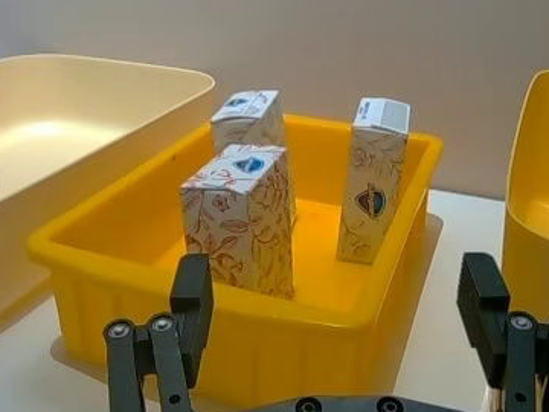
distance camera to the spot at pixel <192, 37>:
56.1 centimeters
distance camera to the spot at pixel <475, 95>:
48.1 centimeters
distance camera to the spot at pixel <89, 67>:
61.6 centimeters
